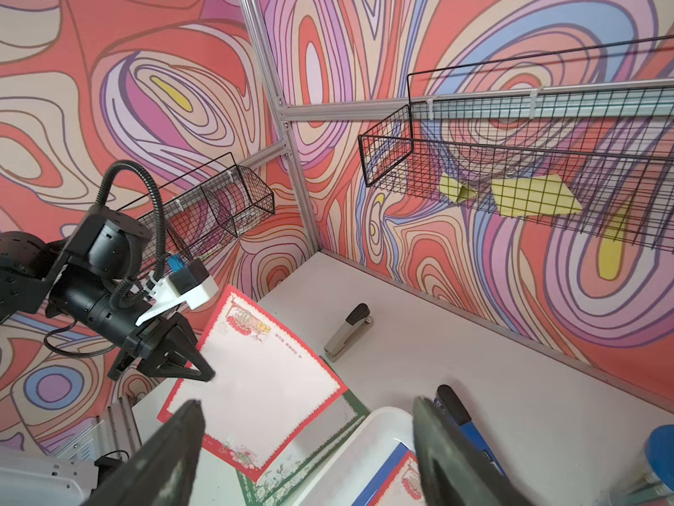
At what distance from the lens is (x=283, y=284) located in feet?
3.11

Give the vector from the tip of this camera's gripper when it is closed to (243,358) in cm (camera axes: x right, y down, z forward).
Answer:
(-11.3, 7.6, 25.9)

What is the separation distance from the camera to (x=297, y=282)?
0.94 meters

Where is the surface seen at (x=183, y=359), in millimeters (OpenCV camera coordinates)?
(-201, 129, 351)

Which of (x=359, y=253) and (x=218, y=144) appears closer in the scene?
(x=218, y=144)

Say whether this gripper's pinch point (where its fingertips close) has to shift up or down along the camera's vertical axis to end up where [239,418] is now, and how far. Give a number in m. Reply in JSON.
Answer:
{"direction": "down", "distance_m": 0.165}

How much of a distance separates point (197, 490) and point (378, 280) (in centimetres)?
63.3

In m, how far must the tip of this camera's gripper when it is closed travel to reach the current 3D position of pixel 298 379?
0.29

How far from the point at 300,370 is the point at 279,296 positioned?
565mm

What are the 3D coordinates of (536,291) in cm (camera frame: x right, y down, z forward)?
(40.3, 7.4, 62.3)

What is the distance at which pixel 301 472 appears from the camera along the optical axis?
1.719ft

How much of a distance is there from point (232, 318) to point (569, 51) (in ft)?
1.77

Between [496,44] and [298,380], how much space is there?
1.753 ft

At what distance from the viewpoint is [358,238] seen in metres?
0.92

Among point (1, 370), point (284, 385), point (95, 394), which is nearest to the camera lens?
point (284, 385)

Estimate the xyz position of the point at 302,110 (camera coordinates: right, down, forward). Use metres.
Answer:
(-0.097, -0.359, 0.758)

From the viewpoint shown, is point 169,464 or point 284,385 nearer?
point 169,464

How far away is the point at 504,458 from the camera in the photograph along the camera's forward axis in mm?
500

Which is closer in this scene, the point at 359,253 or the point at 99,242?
the point at 99,242

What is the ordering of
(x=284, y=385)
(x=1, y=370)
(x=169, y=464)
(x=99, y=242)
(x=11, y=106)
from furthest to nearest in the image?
(x=1, y=370) → (x=11, y=106) → (x=284, y=385) → (x=99, y=242) → (x=169, y=464)

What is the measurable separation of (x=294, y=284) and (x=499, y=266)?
0.58m

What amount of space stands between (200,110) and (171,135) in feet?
0.31

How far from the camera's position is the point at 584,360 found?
62.4 cm

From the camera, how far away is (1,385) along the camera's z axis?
52.7 centimetres

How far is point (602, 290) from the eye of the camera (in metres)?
0.54

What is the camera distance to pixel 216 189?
0.74m

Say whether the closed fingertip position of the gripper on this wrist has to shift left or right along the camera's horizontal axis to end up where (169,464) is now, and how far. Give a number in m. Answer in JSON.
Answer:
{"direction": "left", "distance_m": 0.037}
